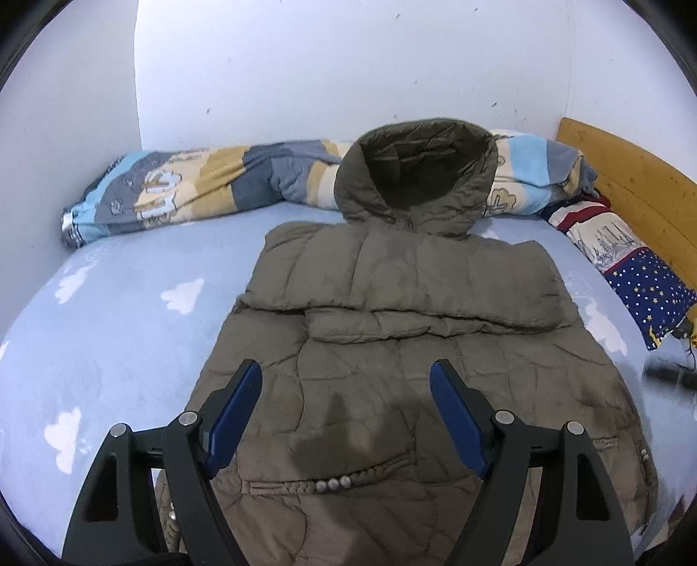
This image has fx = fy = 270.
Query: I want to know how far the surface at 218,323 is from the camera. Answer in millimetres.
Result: 306 mm
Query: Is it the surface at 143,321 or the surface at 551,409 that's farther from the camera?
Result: the surface at 143,321
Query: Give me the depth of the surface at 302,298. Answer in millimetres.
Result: 268 mm
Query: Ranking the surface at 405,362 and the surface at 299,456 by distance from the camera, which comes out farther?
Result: the surface at 405,362
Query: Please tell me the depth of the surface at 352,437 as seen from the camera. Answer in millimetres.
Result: 182 mm
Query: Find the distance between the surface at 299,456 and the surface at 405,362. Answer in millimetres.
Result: 127 mm
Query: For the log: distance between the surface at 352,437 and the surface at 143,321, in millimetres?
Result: 321 mm
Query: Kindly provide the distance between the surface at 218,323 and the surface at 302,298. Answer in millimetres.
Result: 125 mm
